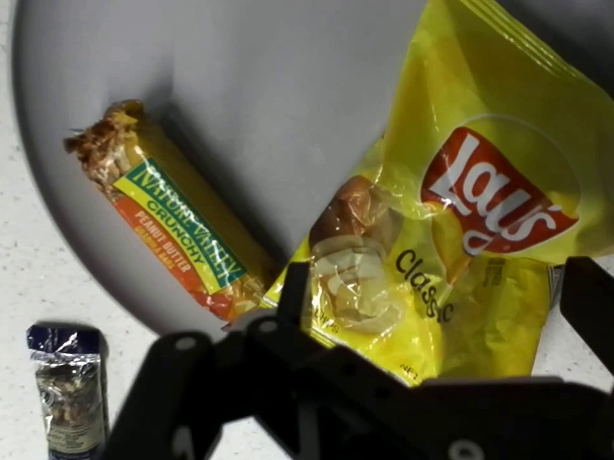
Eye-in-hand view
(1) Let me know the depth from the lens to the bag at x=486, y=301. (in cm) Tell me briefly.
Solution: Roughly 18.5 cm from the viewpoint.
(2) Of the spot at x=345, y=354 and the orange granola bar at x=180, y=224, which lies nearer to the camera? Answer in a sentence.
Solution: The spot at x=345, y=354 is closest.
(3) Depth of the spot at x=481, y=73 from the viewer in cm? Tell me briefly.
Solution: 15.5 cm from the camera.
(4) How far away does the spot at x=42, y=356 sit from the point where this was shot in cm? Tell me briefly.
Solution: About 29.7 cm from the camera.
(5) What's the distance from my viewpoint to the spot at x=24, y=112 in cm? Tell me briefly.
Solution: Approximately 22.2 cm.
